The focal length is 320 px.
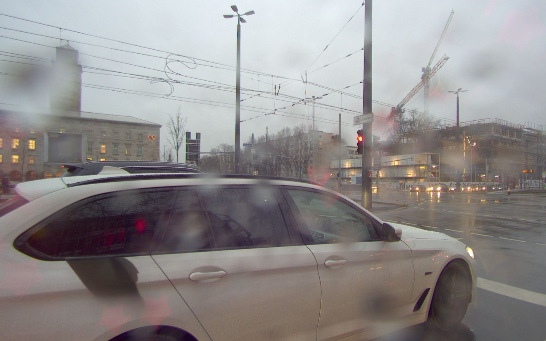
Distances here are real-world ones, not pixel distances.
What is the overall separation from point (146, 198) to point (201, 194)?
0.35 meters

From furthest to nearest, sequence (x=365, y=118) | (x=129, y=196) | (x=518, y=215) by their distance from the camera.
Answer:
(x=365, y=118)
(x=518, y=215)
(x=129, y=196)

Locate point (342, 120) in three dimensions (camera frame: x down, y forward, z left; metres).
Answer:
(-2.31, 15.12, -3.30)

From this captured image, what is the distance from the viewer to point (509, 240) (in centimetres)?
738

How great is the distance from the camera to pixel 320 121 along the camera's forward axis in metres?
15.2

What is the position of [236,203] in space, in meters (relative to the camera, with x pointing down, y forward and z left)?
(0.24, 2.35, 0.27)

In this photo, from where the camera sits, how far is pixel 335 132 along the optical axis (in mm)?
16345

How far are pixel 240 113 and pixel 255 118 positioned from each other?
1186 mm

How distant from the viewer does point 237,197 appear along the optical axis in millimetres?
2309

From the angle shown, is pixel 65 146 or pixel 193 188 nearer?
pixel 193 188

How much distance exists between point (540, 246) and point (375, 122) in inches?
338

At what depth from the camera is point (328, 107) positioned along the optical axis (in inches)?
591

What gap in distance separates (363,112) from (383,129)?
1.22 meters

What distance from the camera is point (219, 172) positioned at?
8.34 feet

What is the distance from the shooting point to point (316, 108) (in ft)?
49.8

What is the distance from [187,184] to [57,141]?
53922 mm

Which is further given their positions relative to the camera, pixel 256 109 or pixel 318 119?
pixel 256 109

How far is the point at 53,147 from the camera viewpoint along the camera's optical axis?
150 ft

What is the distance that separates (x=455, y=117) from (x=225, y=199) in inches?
2083

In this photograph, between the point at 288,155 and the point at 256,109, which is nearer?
the point at 256,109

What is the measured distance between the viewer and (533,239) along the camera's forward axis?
24.6 ft

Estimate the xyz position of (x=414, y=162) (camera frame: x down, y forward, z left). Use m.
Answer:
(-1.80, 74.90, -33.35)

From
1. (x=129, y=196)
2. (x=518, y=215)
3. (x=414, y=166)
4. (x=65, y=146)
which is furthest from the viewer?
(x=414, y=166)
